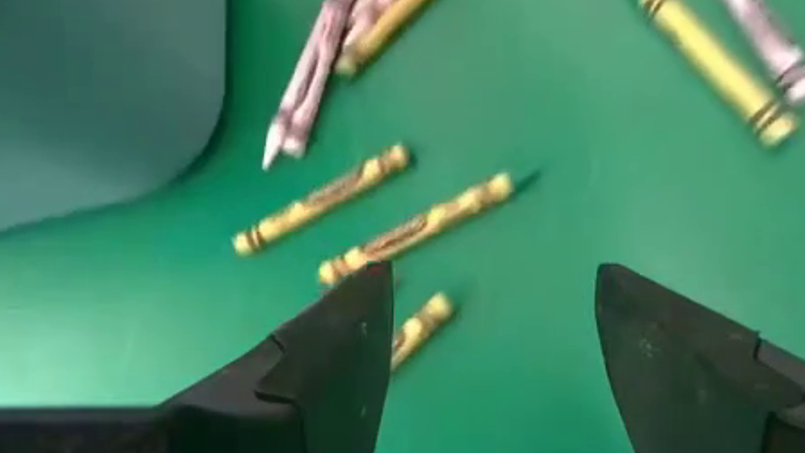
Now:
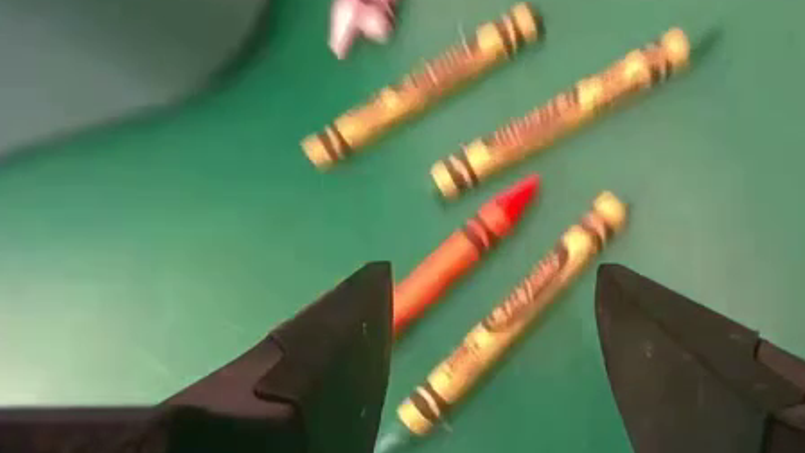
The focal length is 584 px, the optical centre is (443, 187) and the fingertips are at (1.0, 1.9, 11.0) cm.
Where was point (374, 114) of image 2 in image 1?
[285, 218]
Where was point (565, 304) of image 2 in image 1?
[408, 372]
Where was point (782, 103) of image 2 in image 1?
[572, 234]
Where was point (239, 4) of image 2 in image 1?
[194, 127]
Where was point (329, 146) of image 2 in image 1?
[251, 240]
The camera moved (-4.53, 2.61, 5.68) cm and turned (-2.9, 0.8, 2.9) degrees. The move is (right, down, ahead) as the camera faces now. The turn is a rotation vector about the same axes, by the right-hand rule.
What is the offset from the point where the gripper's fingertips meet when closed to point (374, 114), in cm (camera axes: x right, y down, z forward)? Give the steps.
Match in image 1: (285, 218)
Lens distortion: small
Corrected for the turn = (285, 218) rotated by (2.9, -0.8, -2.9) degrees = (278, 197)
Disparity in x = 278 - 374 = -96 px
Pixels from centre = 278 - 443 = -165 px
Depth = (focal length * move right - pixels from centre * move ahead) / disparity = (584 * (-4.53) - (-165) * 5.68) / (-96) = (-2645.52 - (-937.2)) / (-96) = -1708.32 / (-96) = 17.8 cm
Right of the camera = (x - centre x) * depth / focal length = (374 - 443) * 17.8 / 584 = -2.1 cm
Down from the camera = (y - centre y) * depth / focal length = (114 - 187) * 17.8 / 584 = -2.2 cm
From the fingertips = (right, down, depth) - fingertips = (-2.1, -2.2, 17.8) - (1.0, 1.9, 11.0) = (-3.1, -4.1, 6.8) cm
Between the fingers? no
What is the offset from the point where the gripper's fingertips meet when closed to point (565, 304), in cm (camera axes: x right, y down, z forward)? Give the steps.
Match in image 1: (408, 372)
Lens distortion: small
Corrected for the turn = (408, 372) rotated by (2.9, -0.8, -2.9) degrees = (409, 342)
Disparity in x = 409 - 565 = -156 px
Pixels from centre = 409 - 443 = -34 px
Depth = (focal length * move right - pixels from centre * move ahead) / disparity = (584 * (-4.53) - (-34) * 5.68) / (-156) = (-2645.52 - (-193.12)) / (-156) = -2452.4 / (-156) = 15.7 cm
Right of the camera = (x - centre x) * depth / focal length = (565 - 443) * 15.7 / 584 = 3.3 cm
Down from the camera = (y - centre y) * depth / focal length = (304 - 187) * 15.7 / 584 = 3.1 cm
From the fingertips = (right, down, depth) - fingertips = (3.3, 3.1, 15.7) - (1.0, 1.9, 11.0) = (2.3, 1.2, 4.7) cm
Between the fingers? no
